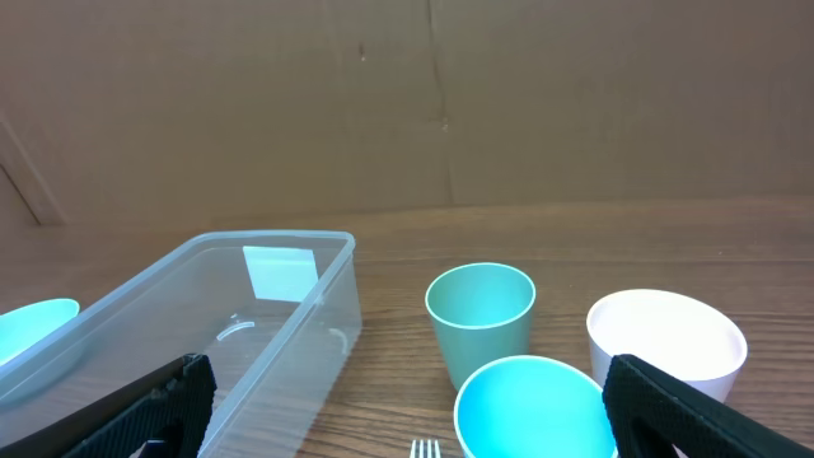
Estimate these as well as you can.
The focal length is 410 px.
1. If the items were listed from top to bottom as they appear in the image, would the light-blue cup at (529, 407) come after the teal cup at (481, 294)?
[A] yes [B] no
[A] yes
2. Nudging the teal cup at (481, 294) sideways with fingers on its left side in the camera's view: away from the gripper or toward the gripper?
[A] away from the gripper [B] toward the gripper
[A] away from the gripper
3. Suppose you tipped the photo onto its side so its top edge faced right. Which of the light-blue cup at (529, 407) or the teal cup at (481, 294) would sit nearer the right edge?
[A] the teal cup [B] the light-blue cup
[A] the teal cup
